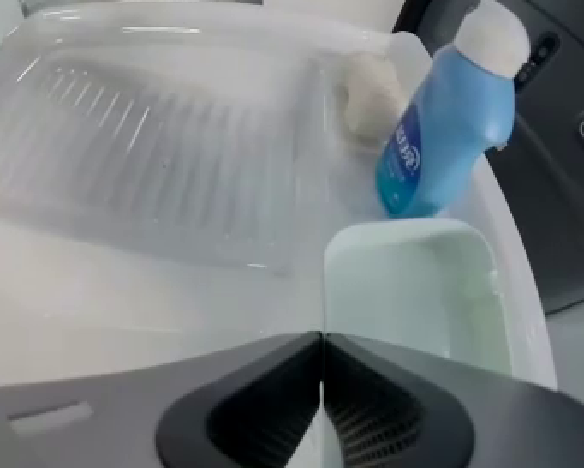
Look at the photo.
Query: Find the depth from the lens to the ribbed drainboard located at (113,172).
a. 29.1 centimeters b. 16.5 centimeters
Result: b
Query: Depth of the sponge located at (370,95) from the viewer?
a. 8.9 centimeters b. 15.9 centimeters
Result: b
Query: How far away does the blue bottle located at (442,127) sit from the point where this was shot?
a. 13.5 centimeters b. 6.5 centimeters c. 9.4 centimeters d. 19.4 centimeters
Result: c
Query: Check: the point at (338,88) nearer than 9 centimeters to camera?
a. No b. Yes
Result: a
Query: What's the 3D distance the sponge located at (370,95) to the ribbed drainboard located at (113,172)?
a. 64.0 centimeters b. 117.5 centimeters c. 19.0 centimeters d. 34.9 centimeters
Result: c
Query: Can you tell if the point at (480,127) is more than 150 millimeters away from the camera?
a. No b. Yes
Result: a
